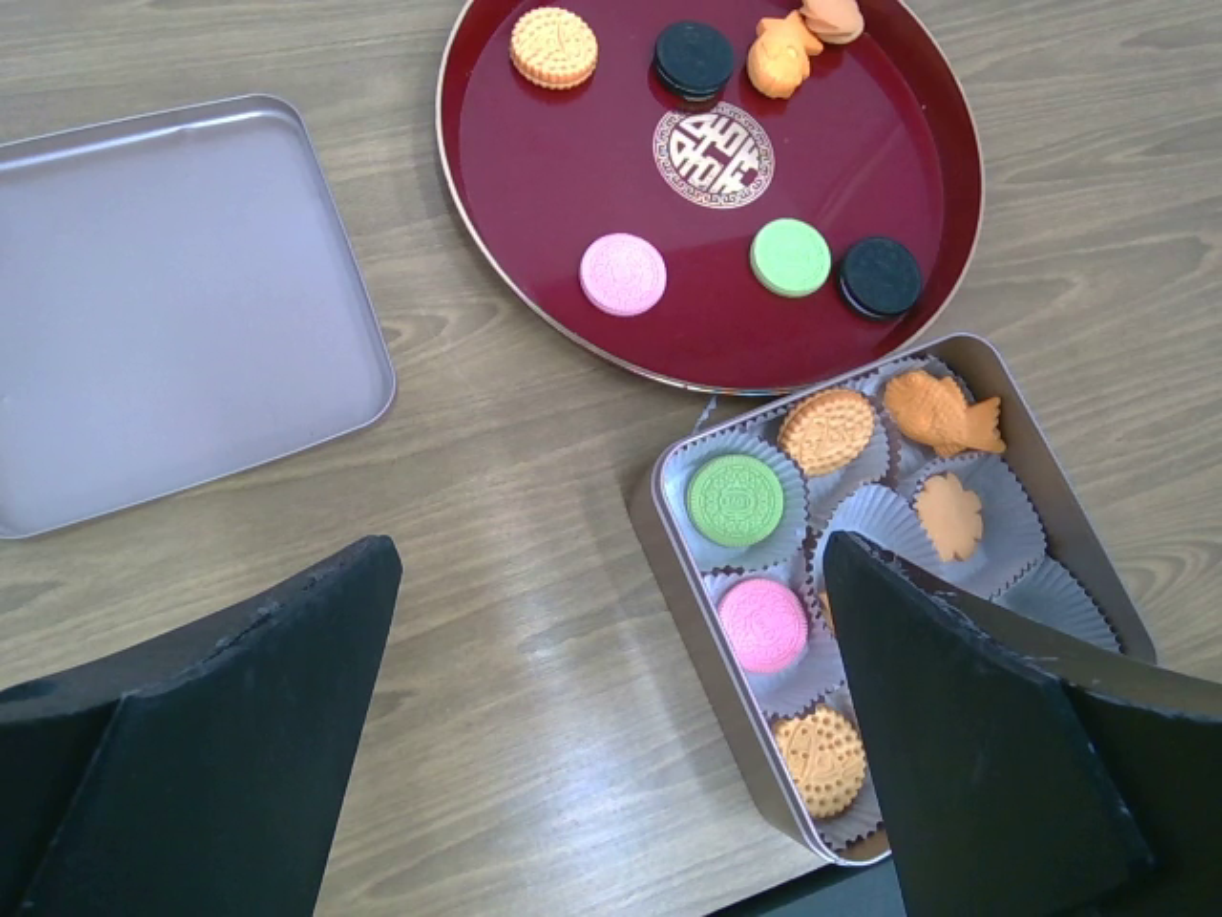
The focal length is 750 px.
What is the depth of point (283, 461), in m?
0.339
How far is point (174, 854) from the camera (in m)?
0.076
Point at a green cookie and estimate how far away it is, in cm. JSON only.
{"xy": [736, 501], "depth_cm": 35.2}
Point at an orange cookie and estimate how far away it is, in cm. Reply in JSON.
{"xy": [554, 46], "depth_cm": 39.9}
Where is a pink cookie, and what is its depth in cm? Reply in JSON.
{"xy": [760, 616], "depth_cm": 34.5}
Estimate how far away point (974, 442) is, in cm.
36.4
